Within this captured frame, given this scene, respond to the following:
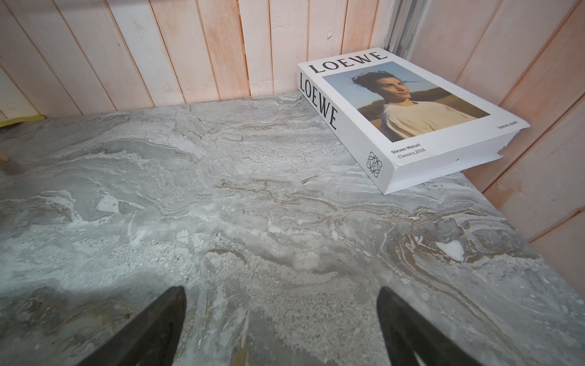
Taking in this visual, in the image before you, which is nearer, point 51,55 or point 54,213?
point 54,213

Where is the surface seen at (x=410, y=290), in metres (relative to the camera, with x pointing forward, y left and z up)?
(0.164, -0.105, -0.082)

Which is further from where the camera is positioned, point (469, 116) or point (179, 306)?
point (469, 116)

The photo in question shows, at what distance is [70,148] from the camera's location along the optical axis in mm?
322

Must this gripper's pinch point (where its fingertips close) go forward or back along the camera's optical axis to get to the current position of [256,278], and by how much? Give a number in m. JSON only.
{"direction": "forward", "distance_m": 0.081}

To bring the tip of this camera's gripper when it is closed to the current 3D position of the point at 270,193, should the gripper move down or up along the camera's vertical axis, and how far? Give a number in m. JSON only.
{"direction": "up", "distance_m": 0.036}

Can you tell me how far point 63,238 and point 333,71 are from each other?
41.0 centimetres

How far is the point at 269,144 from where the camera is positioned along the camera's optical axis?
29.9 centimetres

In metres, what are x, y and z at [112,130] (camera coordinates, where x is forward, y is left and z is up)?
(0.349, 0.287, 0.079)

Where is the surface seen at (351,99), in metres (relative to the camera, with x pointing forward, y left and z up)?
(0.283, -0.099, 0.104)

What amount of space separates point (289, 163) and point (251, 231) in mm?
102

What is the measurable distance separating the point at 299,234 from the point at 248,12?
0.333 metres

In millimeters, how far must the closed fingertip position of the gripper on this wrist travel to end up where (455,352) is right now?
62

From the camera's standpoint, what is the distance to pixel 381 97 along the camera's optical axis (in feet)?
0.918

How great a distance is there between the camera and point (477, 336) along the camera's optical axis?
143 mm

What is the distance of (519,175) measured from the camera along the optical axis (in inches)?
8.26

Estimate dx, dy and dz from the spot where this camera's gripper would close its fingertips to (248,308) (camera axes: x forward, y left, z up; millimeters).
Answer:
(67, 26, -44)

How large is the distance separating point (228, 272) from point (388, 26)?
433 millimetres

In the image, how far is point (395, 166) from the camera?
19.9 cm

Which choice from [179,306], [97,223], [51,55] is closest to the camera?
[179,306]

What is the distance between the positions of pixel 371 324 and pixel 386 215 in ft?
0.317

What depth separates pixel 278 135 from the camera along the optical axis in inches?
12.33

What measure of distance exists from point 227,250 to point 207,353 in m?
0.072

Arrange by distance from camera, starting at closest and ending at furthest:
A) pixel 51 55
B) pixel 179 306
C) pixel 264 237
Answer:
1. pixel 179 306
2. pixel 264 237
3. pixel 51 55

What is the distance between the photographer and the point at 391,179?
0.681ft

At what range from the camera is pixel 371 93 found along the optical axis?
0.288m

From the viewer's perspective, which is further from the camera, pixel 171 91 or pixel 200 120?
pixel 171 91
